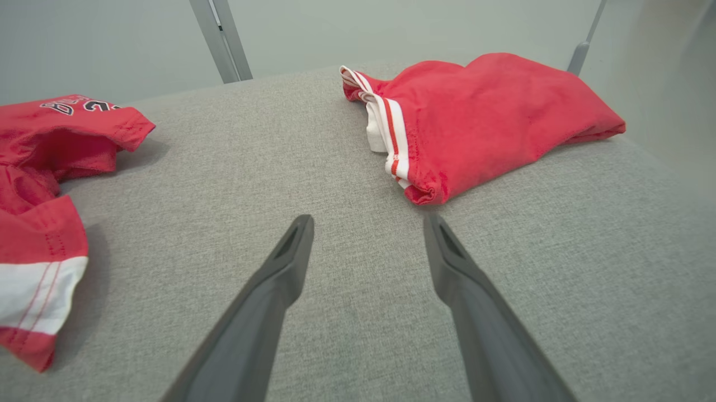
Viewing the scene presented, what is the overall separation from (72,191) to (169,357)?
7.30 inches

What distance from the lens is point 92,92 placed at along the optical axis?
637 millimetres

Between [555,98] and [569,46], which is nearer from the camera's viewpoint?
[555,98]

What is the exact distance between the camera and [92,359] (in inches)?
5.39

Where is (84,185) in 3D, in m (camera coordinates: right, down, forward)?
(-0.230, -0.013, 0.225)

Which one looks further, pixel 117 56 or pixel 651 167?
pixel 117 56

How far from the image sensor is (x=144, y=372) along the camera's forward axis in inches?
5.26

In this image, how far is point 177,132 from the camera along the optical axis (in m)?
0.275

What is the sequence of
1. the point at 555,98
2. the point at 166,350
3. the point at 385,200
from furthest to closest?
the point at 555,98, the point at 385,200, the point at 166,350

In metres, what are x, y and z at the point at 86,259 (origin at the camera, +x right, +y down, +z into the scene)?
(-0.158, 0.035, 0.156)

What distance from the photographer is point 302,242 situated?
0.090 m

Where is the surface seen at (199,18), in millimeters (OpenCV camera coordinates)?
(-351, -408, 598)

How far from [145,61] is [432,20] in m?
0.701

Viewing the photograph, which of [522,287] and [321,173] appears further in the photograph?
[321,173]

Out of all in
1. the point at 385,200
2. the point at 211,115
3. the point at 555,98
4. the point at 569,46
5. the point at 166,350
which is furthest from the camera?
the point at 569,46

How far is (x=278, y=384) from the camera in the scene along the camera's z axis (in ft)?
0.425

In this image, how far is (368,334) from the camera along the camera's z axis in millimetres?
141

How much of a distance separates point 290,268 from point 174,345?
4.39 inches

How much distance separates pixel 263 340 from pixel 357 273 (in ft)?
0.329

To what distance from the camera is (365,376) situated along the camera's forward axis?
5.15 inches

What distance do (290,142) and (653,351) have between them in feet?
0.894

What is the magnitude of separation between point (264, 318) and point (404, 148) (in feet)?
0.487

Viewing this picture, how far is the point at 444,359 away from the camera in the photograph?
0.133m
